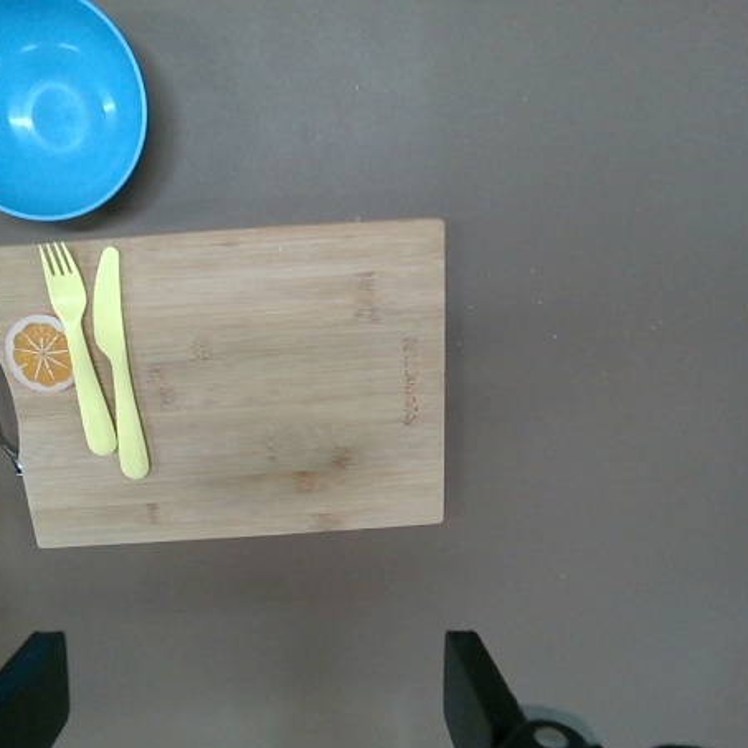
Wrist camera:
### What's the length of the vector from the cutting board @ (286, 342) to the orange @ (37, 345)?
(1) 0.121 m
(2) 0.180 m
(2)

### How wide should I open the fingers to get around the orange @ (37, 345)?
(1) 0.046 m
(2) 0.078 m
(1)

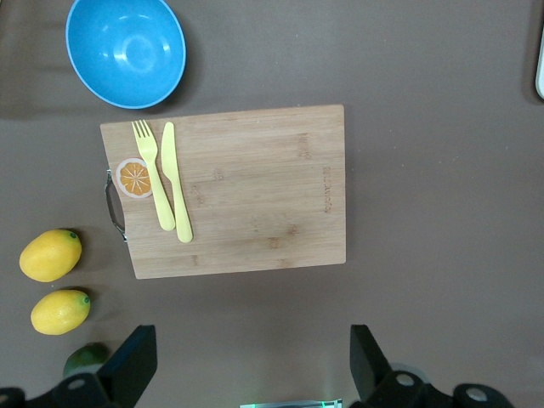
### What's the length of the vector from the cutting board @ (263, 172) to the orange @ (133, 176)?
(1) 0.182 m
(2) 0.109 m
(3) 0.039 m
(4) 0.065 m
(1)

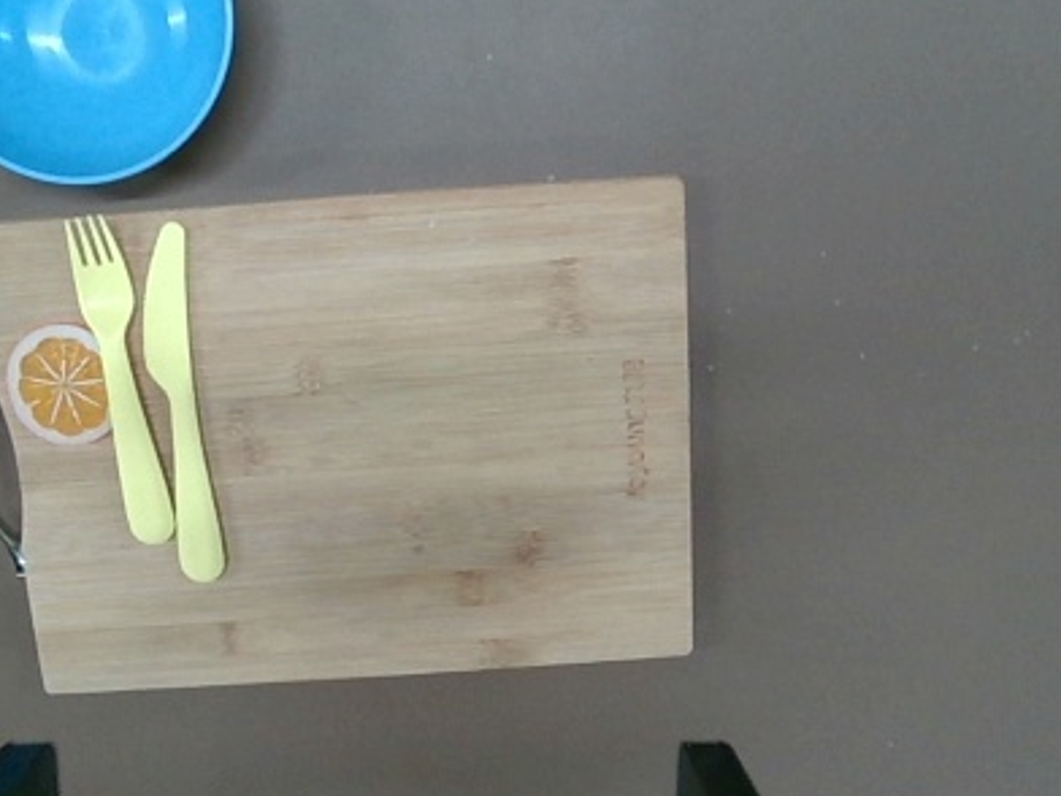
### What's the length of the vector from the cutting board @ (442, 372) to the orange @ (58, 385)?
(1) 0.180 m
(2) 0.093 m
(1)

